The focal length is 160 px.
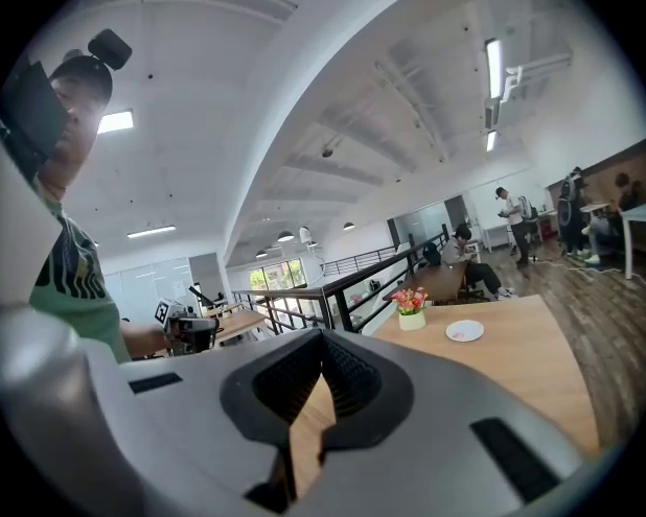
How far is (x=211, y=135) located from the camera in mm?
1961

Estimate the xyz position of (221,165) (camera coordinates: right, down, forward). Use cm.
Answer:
(-222.6, -202.1, 279.3)

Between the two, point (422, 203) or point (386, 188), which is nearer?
point (422, 203)

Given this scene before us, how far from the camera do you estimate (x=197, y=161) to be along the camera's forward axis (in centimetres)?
238.4

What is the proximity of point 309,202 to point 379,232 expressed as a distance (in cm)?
362.6

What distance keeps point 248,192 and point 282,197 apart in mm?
3693

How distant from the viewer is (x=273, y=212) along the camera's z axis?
5.693 metres

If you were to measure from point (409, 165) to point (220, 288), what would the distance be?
788.2 cm

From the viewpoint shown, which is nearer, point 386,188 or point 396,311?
point 396,311

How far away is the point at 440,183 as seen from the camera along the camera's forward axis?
4.861 m

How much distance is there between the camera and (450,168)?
4.385 metres

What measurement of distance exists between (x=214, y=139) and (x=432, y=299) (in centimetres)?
379.3

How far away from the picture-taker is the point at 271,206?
5.144 metres

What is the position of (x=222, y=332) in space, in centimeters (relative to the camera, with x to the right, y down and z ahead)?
(-103.7, 77.0, 138.9)

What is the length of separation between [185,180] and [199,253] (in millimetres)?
2299

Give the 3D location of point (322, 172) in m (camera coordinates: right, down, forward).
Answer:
(-0.016, -2.614, 4.458)

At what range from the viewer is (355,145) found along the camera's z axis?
3548mm

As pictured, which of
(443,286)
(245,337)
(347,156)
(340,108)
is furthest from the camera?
(347,156)

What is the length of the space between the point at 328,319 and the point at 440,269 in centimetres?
146.5

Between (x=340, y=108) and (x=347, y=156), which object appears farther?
(x=347, y=156)

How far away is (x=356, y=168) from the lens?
15.827 feet

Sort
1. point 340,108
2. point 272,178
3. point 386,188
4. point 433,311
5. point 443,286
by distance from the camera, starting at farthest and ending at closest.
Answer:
point 386,188
point 340,108
point 272,178
point 443,286
point 433,311

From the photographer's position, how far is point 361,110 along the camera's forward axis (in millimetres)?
2270
